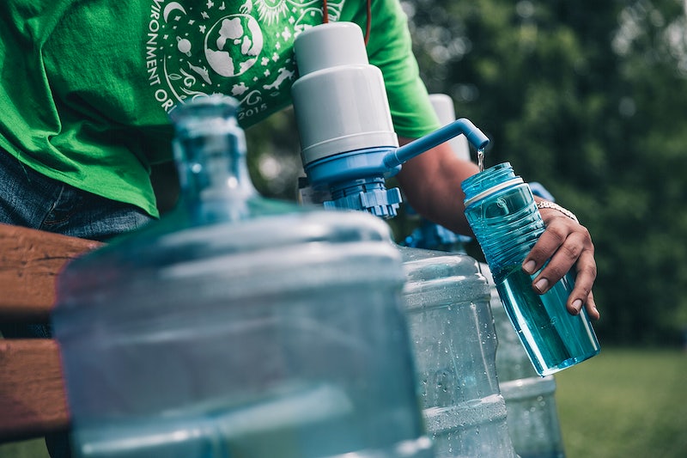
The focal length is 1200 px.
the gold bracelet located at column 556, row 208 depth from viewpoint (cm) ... 122.5
